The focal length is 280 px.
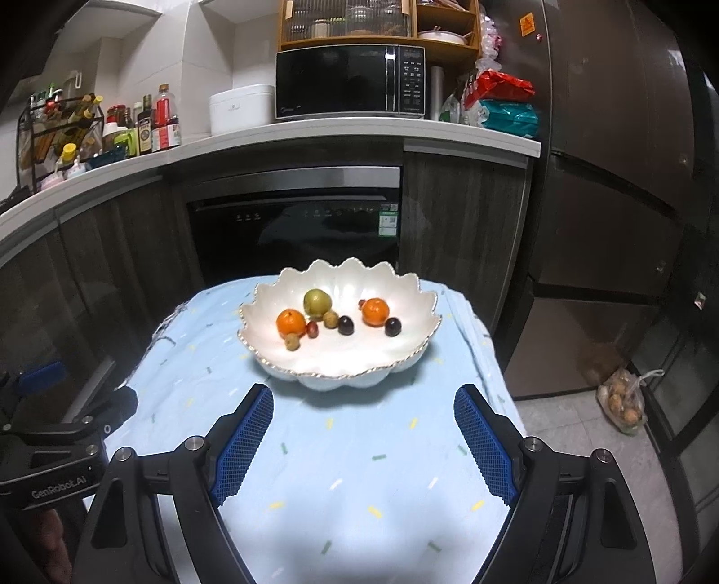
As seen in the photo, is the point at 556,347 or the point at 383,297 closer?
the point at 383,297

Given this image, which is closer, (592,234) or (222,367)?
(222,367)

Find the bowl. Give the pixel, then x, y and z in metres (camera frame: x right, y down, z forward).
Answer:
(418, 314), at (0.081, 0.009, 0.411)

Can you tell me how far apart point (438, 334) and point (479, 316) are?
0.434 m

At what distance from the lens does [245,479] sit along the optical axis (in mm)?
227

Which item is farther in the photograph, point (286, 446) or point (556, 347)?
point (556, 347)

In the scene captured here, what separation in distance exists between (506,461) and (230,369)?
37.9cm

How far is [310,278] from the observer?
0.488m

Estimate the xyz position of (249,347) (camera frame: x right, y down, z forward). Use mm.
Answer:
(-140, 47, 317)

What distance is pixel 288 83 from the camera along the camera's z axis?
0.589 metres

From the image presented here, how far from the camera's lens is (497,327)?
809 millimetres

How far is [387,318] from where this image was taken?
431 millimetres

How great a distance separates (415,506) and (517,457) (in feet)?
0.662

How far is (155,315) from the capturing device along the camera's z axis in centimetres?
58.4

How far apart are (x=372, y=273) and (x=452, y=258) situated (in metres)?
0.304

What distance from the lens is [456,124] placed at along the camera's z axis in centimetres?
47.7

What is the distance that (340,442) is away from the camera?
276mm

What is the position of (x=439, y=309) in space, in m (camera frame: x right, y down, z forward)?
(0.132, 0.002, 0.477)
